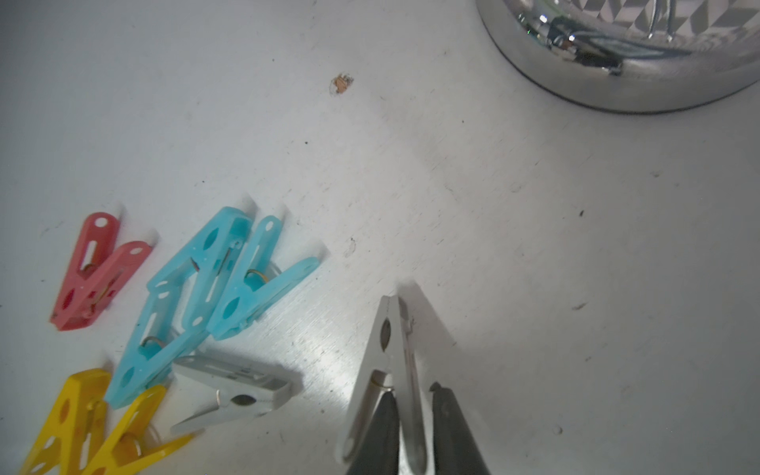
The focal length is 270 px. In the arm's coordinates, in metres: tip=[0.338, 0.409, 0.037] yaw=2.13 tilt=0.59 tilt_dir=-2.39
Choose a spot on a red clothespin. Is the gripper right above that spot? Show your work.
Red clothespin: pixel (101, 268)
Going straight down, the gripper lands at: (405, 398)
Offset right in the picture ≈ -0.160 m
Offset up in the picture ≈ 0.044 m
Picture right, in the arm's axes = (cos(yaw), sin(yaw)) = (cos(2.13), sin(2.13)) = (-0.531, 0.848)
Picture up, in the arm's axes = (-sin(yaw), cos(yaw)) = (-0.848, -0.531)
Move = offset right × picture right + offset up × picture up = -0.160 × (-0.531, 0.848) + 0.044 × (-0.848, -0.531) = (0.048, -0.159) m
New position = tip + move = (0.338, 0.409) + (0.048, -0.159) = (0.386, 0.250) m
Distance to move = √(0.048² + (-0.159)²) = 0.166 m
Lined up (within 0.02 m)? 0.166 ≥ 0.02, so no
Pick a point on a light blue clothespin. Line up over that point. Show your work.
Light blue clothespin: pixel (207, 258)
Going straight down, the gripper lands at: (405, 398)
Offset right in the picture ≈ -0.100 m
Offset up in the picture ≈ 0.048 m
Picture right, in the arm's axes = (cos(yaw), sin(yaw)) = (cos(2.13), sin(2.13)) = (-0.531, 0.848)
Picture up, in the arm's axes = (-sin(yaw), cos(yaw)) = (-0.848, -0.531)
Move = offset right × picture right + offset up × picture up = -0.100 × (-0.531, 0.848) + 0.048 × (-0.848, -0.531) = (0.012, -0.110) m
New position = tip + move = (0.338, 0.409) + (0.012, -0.110) = (0.350, 0.299) m
Distance to move = √(0.012² + (-0.110)²) = 0.111 m
Lined up already (within 0.02 m)? 0.111 ≥ 0.02, so no
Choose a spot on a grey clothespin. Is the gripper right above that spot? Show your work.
Grey clothespin: pixel (251, 393)
Going straight down, the gripper lands at: (405, 398)
Offset right in the picture ≈ -0.071 m
Offset up in the picture ≈ -0.010 m
Picture right, in the arm's axes = (cos(yaw), sin(yaw)) = (cos(2.13), sin(2.13)) = (-0.531, 0.848)
Picture up, in the arm's axes = (-sin(yaw), cos(yaw)) = (-0.848, -0.531)
Move = offset right × picture right + offset up × picture up = -0.071 × (-0.531, 0.848) + (-0.010) × (-0.848, -0.531) = (0.046, -0.055) m
New position = tip + move = (0.338, 0.409) + (0.046, -0.055) = (0.384, 0.354) m
Distance to move = √(0.046² + (-0.055)²) = 0.072 m
Lined up (within 0.02 m)? 0.072 ≥ 0.02, so no
